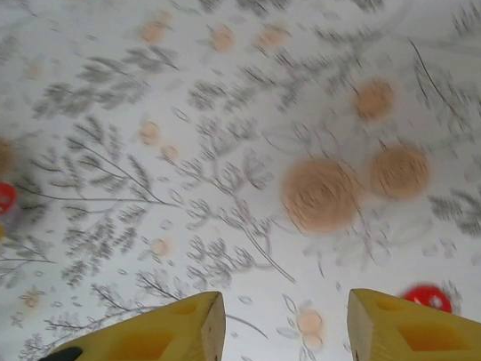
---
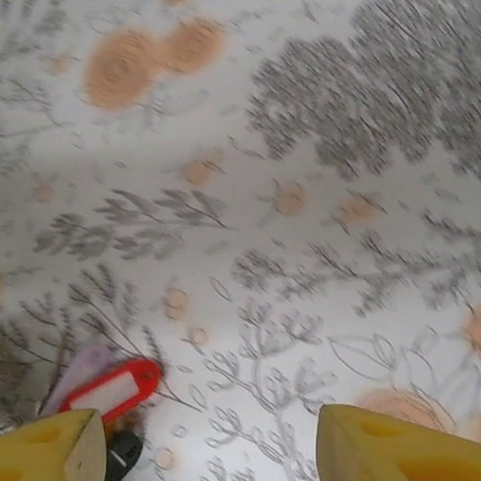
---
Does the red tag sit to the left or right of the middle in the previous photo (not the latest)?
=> right
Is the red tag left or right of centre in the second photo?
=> left
